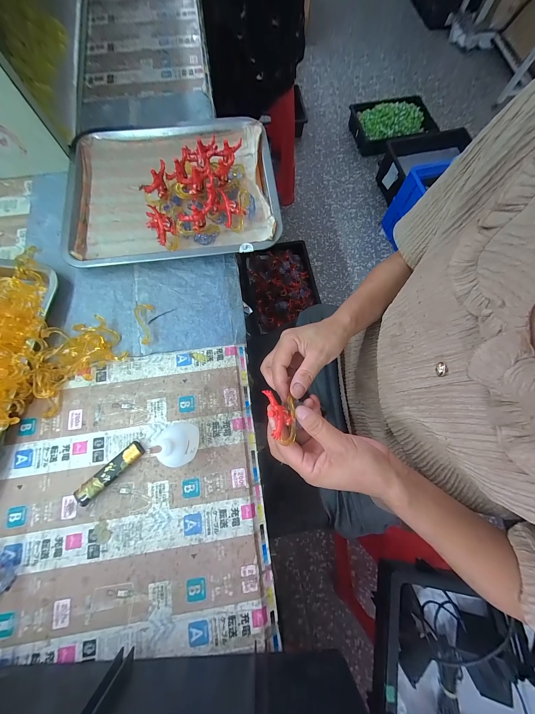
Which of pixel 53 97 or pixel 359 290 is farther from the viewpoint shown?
pixel 53 97

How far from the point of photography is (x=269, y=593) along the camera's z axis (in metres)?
0.256

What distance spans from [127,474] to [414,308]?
0.381 m

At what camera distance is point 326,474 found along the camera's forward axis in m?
0.239

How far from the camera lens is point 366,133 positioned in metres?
1.268

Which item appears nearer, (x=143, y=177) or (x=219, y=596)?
(x=219, y=596)

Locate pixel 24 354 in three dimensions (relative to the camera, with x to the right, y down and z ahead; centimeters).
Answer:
(-28.9, -0.2, 28.4)

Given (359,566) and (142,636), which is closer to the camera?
(142,636)

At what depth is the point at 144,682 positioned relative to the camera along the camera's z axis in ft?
0.663

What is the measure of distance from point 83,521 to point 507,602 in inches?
17.69

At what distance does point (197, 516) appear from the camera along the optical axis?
26.9 cm

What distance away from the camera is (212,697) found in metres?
0.188

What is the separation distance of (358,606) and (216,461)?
978 millimetres

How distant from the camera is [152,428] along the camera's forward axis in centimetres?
29.4

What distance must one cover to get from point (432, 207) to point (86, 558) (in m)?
0.561

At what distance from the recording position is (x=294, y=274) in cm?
101.5

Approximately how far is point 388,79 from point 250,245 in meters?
2.049

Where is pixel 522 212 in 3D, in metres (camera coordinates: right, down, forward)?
(0.185, -0.105, 0.174)

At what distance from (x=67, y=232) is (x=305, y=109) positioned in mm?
1809

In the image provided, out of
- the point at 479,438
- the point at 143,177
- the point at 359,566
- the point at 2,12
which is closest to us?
the point at 479,438

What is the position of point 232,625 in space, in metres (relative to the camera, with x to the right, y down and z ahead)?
(-0.035, 0.271, 0.242)

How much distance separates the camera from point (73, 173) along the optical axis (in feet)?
1.251

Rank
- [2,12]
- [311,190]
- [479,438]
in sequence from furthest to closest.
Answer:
[311,190] > [2,12] > [479,438]
